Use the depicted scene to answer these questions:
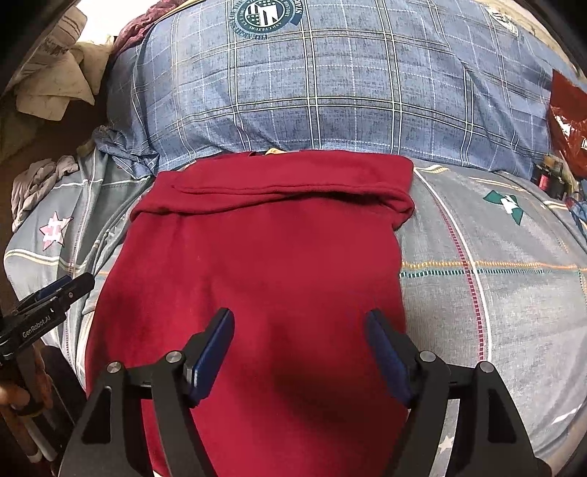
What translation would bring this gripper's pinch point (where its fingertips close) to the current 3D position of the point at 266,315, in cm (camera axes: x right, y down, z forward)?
(-2.4, 1.7, 4.6)

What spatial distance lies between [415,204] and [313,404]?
0.243m

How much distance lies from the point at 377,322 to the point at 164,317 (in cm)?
19.8

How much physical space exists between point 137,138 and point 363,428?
66.0 cm

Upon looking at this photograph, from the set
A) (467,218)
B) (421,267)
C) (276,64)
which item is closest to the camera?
(421,267)

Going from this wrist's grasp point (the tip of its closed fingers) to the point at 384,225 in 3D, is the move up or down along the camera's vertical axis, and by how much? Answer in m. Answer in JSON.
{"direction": "up", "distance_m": 0.059}

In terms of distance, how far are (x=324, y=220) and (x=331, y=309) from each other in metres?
0.099

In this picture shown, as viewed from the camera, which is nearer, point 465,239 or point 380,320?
point 380,320

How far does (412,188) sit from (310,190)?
147 millimetres

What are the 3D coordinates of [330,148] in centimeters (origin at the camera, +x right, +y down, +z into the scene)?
(6.7, -19.4, 40.6)

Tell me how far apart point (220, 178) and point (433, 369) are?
31.6cm

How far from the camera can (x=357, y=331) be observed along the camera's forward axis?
153 mm

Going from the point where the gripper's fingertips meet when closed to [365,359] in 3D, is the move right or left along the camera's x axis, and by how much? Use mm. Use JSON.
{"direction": "right", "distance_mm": 48}

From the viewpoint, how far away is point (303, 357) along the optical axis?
0.481 ft

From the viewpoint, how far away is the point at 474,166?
1.081 feet

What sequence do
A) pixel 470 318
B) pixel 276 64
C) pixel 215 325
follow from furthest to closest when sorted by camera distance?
pixel 276 64 → pixel 470 318 → pixel 215 325

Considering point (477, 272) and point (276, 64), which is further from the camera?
point (276, 64)

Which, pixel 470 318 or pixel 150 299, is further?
pixel 150 299

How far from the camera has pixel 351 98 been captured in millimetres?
333

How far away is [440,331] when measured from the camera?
14.7 cm

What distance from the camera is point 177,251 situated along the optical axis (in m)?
0.245

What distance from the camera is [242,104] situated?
0.368 metres

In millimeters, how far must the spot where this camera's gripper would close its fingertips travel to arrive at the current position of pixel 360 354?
60

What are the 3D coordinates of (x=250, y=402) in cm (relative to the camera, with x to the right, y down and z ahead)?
(-3.1, 10.6, 12.7)

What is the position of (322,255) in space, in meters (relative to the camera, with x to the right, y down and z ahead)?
(0.025, 0.007, 0.206)

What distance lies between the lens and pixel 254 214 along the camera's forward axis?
262mm

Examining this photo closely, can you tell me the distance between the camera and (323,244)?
8.44 inches
